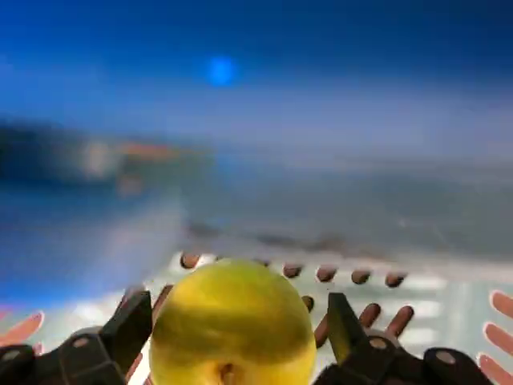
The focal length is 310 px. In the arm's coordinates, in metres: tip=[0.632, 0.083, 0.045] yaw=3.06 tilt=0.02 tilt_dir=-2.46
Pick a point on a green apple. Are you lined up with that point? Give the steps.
Green apple: at (232, 326)
Going straight down, the gripper lands at: (241, 297)
Gap right in the image ≈ -0.002 m
Gap up in the image ≈ 0.002 m
Image right, in the arm's axes = (cos(yaw), sin(yaw)) = (cos(3.06), sin(3.06)) = (-0.997, 0.082)
Image up, in the arm's axes = (-sin(yaw), cos(yaw)) = (-0.082, -0.997)
Move = gap right · image right + gap up · image up = -0.002 · (-0.997, 0.082) + 0.002 · (-0.082, -0.997) = (0.002, -0.002) m
Goal = tip + move = (0.632, 0.083) + (0.002, -0.002) = (0.634, 0.081) m
Length of the move = √(0.002² + (-0.002)²) = 0.003 m
Lined up (within 0.02 m)? 0.003 < 0.02, so yes
